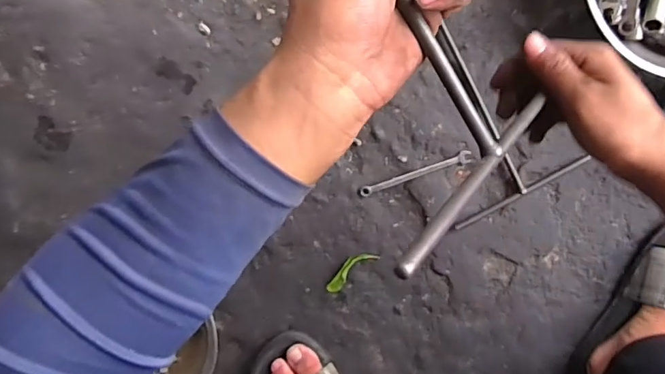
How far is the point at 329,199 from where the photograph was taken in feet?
2.00

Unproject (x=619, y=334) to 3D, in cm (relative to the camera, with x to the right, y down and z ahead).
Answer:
(36.1, 18.8, 55.7)

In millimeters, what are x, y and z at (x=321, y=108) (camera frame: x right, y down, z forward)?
(-4, -38, 226)

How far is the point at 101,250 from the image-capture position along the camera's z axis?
257 mm

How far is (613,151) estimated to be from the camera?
275 mm

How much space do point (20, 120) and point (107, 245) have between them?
0.44 meters

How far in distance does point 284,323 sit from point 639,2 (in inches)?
23.71

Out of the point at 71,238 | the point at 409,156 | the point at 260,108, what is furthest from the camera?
the point at 409,156

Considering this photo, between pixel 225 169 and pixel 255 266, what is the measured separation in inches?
15.86

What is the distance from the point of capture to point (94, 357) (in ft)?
0.87

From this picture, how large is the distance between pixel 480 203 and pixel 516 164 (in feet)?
0.23

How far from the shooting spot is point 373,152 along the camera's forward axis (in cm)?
59.1

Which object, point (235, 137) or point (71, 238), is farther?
point (71, 238)

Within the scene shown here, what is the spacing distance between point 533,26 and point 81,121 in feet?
1.83

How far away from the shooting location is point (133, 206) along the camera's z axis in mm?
255

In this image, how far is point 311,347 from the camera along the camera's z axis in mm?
614

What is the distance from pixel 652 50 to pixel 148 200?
0.58 meters

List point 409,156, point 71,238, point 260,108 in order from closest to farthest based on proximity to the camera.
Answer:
point 260,108 < point 71,238 < point 409,156

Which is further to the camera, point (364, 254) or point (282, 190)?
point (364, 254)

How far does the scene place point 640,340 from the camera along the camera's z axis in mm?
529

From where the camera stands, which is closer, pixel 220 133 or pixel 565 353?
pixel 220 133

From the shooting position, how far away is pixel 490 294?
607 mm

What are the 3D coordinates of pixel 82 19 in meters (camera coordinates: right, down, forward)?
(-0.283, -0.196, 0.582)
